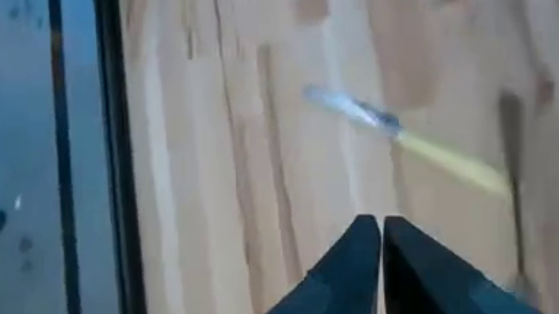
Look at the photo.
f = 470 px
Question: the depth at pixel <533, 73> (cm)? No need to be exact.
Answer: 36 centimetres

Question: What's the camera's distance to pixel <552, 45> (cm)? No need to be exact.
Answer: 35 centimetres

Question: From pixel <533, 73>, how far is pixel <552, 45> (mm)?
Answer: 26 millimetres

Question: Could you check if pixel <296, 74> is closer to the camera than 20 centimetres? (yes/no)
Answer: no

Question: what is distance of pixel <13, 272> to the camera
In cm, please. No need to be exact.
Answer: 198 centimetres

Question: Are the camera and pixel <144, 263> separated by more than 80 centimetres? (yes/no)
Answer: no

